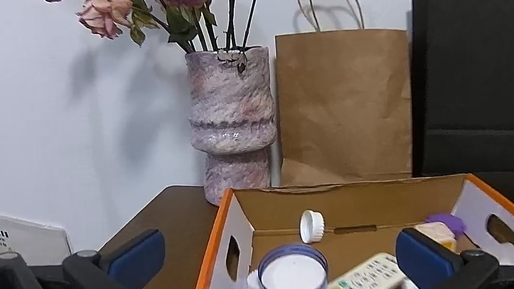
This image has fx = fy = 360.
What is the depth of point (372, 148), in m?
0.53
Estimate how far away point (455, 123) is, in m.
0.47
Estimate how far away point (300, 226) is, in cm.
46.6
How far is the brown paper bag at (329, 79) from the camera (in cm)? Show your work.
Actual size ≈ 20.5 cm
Edge pixels: (277, 82), (409, 76)
Size in pixels = √((409 − 277)² + (82 − 76)²) = 132 px
Depth = focal length × actual size ÷ size in pixels = 360 × 20.5 ÷ 132 = 55.9 cm
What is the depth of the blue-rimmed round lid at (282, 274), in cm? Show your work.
Actual size ≈ 6.8 cm
Edge pixels: (258, 274), (327, 274)
Size in pixels = 327 − 258 = 69 px
Depth = focal length × actual size ÷ size in pixels = 360 × 6.8 ÷ 69 = 35.5 cm
